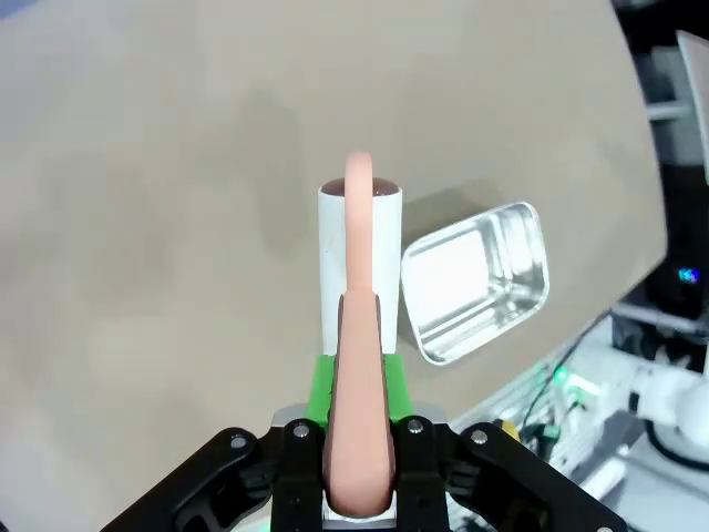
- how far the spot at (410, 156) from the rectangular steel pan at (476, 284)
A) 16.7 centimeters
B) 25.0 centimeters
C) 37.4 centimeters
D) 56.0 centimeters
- A
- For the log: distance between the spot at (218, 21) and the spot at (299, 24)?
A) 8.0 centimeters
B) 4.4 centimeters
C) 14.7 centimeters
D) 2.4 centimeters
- A
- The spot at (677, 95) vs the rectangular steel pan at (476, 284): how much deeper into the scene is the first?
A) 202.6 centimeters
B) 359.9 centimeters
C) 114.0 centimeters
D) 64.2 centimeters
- C
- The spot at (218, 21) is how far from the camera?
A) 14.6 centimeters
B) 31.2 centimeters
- B
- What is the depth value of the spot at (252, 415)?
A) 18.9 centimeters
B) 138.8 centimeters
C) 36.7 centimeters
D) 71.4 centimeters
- C
